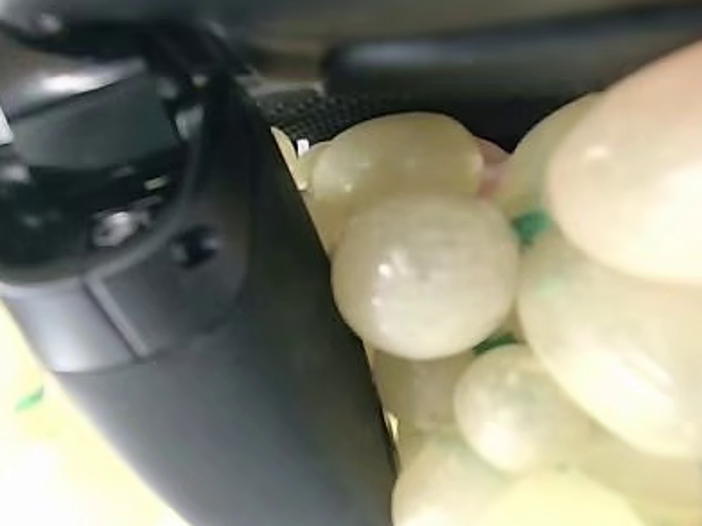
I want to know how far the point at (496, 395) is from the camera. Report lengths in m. 0.072 metres or so.
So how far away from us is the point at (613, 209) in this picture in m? 0.054 metres from the camera.
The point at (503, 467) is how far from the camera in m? About 0.074 metres from the camera.
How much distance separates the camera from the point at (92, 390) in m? Maybe 0.069 metres.
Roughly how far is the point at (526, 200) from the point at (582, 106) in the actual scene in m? Around 0.014 metres, point to point.
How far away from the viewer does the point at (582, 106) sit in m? It's roughly 0.071 metres from the lens.
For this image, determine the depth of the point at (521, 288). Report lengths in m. The depth is 0.069 metres.
